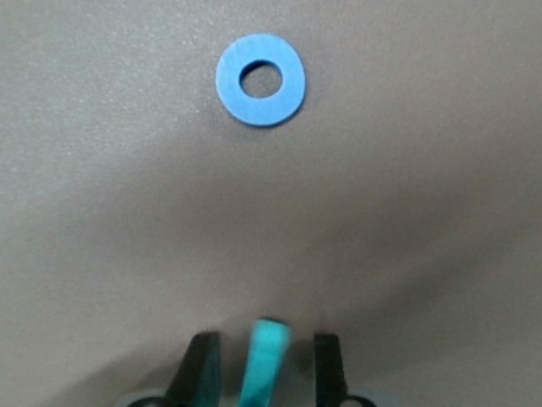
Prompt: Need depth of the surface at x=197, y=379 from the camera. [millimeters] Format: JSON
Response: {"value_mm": 140}

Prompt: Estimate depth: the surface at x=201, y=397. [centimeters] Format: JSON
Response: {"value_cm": 14.0}

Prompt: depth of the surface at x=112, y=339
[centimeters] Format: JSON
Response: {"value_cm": 16.0}

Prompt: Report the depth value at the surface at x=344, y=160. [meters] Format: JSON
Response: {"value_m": 0.157}

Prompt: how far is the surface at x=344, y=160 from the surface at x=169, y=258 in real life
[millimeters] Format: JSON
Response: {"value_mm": 58}

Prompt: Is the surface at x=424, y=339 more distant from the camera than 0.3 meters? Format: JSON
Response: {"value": false}

